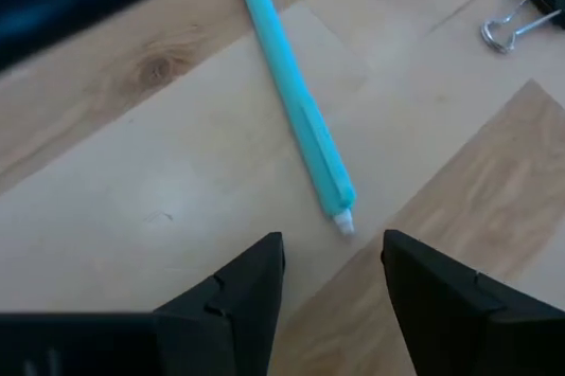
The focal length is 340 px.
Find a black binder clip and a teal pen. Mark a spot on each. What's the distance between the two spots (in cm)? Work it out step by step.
Black binder clip: at (539, 14), depth: about 15.4 cm
Teal pen: at (300, 111), depth: about 11.9 cm
Difference across the image: about 12.0 cm
Depth difference = 15.4 - 11.9 = 3.5 cm
Distance = sqrt(difference across the image^2 + depth difference^2) = sqrt(12.0^2 + 3.5^2) = 12.5 cm
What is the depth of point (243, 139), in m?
0.118
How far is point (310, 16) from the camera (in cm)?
13.6
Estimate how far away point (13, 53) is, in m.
0.114
